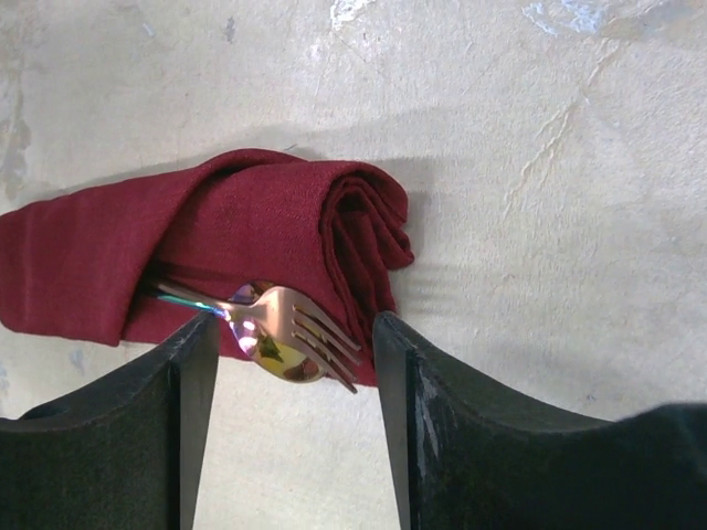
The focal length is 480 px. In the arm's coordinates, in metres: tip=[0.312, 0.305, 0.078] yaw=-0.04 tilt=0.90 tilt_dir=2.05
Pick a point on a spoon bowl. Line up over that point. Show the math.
Spoon bowl: at (273, 358)
Going straight down, the gripper lands at: (345, 302)
Error right in the picture ≈ -0.030 m
Error up in the picture ≈ -0.026 m
Picture right, in the arm's axes = (cos(yaw), sin(yaw)) = (cos(-0.04), sin(-0.04)) = (0.999, -0.040)
Picture up, in the arm's axes = (-sin(yaw), cos(yaw)) = (0.040, 0.999)
Move = error right · picture right + error up · picture up = -0.030 · (0.999, -0.040) + (-0.026) · (0.040, 0.999) = (-0.031, -0.025) m
New position = tip + move = (0.312, 0.305) + (-0.031, -0.025) = (0.281, 0.280) m
Distance to move = √((-0.031)² + (-0.025)²) = 0.040 m
Already lined up (within 0.02 m)? 0.040 ≥ 0.02, so no
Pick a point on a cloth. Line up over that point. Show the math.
Cloth: at (211, 232)
Going straight down, the gripper lands at: (345, 302)
Error right in the picture ≈ -0.063 m
Error up in the picture ≈ 0.023 m
Picture right, in the arm's axes = (cos(yaw), sin(yaw)) = (cos(-0.04), sin(-0.04)) = (0.999, -0.040)
Picture up, in the arm's axes = (-sin(yaw), cos(yaw)) = (0.040, 0.999)
Move = error right · picture right + error up · picture up = -0.063 · (0.999, -0.040) + 0.023 · (0.040, 0.999) = (-0.062, 0.025) m
New position = tip + move = (0.312, 0.305) + (-0.062, 0.025) = (0.250, 0.330) m
Distance to move = √((-0.062)² + 0.025²) = 0.067 m
Already lined up (within 0.02 m)? 0.067 ≥ 0.02, so no
